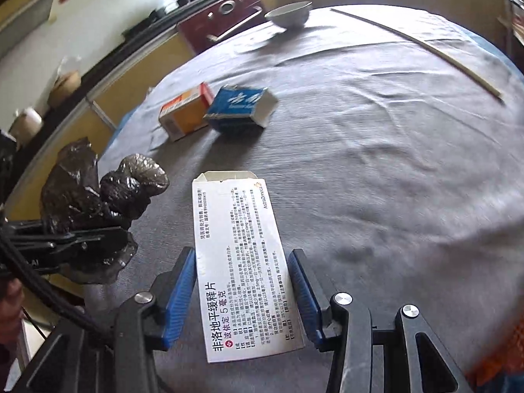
<question>From the image, estimate how long the blue carton really is. Tell me briefly.</question>
<answer>The length of the blue carton is about 79 mm.</answer>
<question>Find the depth of the white bowl. Tell me briefly.</question>
<answer>From the lens, the white bowl is about 420 mm away.</answer>
<question>Depth of the blue carton from the viewer? Tell me briefly.</question>
<answer>The estimated depth of the blue carton from the camera is 250 mm.</answer>
<question>Give me the direct distance from the blue carton at [237, 109] to the white bowl at [293, 15]. Tell me briefly.</question>
<answer>distance from the blue carton at [237, 109] to the white bowl at [293, 15] is roughly 371 mm</answer>
